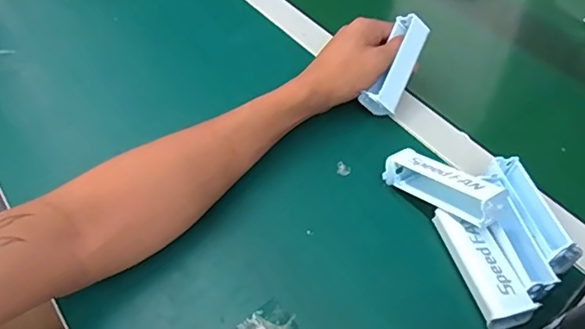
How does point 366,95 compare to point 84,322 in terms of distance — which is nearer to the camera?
point 84,322

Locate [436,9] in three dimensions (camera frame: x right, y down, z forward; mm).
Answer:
(413, -447, 1475)

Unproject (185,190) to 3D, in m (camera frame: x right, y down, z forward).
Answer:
(-0.085, 0.021, 0.410)

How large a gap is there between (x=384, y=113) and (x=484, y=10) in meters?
1.077

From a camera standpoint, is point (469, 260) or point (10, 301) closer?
point (10, 301)

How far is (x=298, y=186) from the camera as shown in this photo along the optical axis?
0.466m

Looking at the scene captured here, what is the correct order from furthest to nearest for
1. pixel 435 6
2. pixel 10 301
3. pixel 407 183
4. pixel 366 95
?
1. pixel 435 6
2. pixel 366 95
3. pixel 407 183
4. pixel 10 301

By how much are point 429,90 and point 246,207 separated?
1253mm

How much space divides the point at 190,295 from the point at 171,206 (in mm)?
71

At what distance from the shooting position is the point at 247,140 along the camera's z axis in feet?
1.462

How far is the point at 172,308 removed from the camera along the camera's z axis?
0.393 metres

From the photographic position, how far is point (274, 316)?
38.8cm

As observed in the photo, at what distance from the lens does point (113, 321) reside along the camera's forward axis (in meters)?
0.382

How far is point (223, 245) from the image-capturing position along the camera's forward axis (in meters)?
0.425

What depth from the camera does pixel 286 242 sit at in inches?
17.00

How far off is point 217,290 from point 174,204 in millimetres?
76

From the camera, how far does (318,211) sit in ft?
1.489

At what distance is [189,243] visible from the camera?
425mm

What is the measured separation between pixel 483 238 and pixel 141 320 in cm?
26.9

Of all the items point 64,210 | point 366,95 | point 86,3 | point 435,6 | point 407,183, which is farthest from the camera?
point 435,6

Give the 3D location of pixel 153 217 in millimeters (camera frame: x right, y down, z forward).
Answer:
(-107, 41, 395)

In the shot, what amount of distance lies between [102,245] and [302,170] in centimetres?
18.9

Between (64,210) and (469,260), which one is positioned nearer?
(64,210)
